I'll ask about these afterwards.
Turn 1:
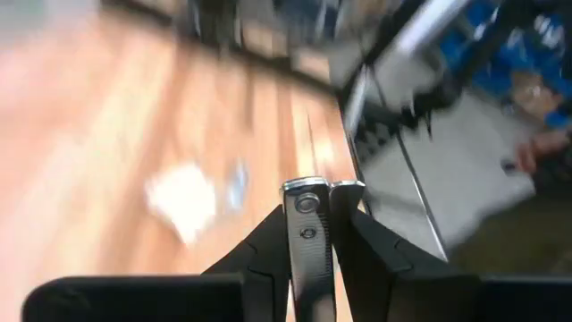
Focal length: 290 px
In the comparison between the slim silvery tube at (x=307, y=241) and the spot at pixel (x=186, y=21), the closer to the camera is the slim silvery tube at (x=307, y=241).
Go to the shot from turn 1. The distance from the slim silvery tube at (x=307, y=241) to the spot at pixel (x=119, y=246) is 0.311 m.
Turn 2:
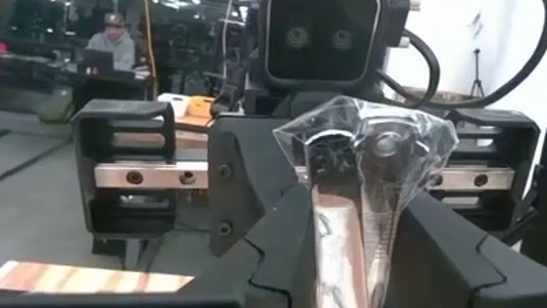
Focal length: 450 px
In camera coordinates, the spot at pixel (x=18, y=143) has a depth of 4.244 m.
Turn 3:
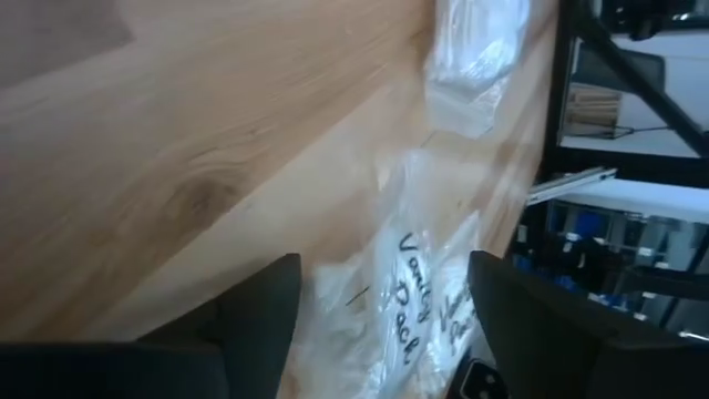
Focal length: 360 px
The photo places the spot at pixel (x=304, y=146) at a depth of 0.107 m.
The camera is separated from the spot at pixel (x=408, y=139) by 0.157 m.
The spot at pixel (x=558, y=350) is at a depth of 0.068 m.
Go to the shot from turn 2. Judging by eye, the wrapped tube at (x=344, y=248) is 0.093 m from the camera.
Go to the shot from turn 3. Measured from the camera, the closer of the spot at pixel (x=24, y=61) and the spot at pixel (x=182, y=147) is the spot at pixel (x=24, y=61).
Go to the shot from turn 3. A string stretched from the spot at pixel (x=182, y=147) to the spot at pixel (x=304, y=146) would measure 0.037 m.
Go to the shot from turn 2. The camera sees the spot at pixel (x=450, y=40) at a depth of 4.229 m.
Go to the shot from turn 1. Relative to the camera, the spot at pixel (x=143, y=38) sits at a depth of 0.551 m.
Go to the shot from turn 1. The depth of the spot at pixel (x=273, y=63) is 0.696 m.
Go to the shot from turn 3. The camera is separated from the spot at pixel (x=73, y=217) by 0.064 m.
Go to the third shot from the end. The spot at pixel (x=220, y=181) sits 0.434 m from the camera.
